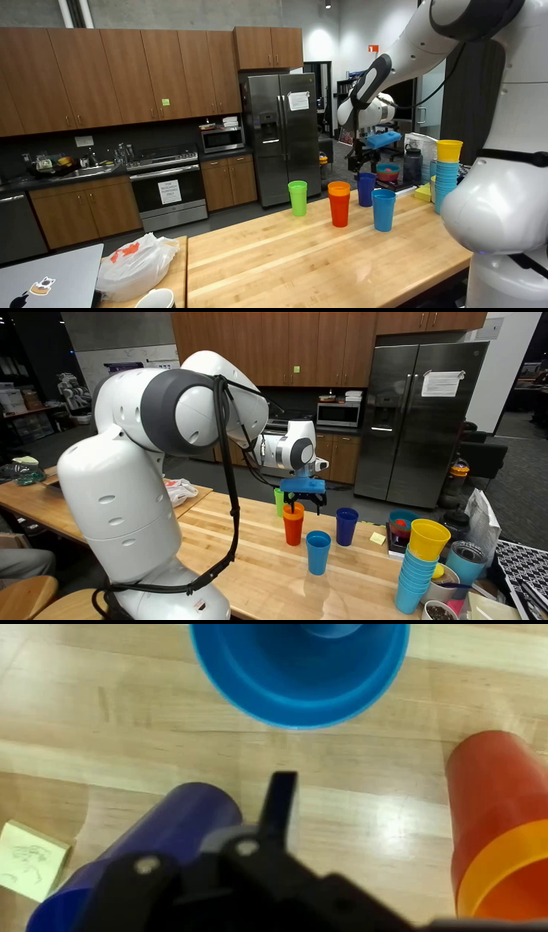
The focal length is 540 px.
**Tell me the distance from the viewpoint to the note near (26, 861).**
Close to 46.7 centimetres.

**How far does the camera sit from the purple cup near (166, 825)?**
Roughly 35.2 centimetres.

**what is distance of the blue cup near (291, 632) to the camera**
Maybe 33.3 centimetres.

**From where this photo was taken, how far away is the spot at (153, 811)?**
Roughly 38.3 centimetres.

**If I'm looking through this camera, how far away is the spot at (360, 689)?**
23.8 centimetres or so.

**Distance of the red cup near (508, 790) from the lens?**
It's 26.0 centimetres away.

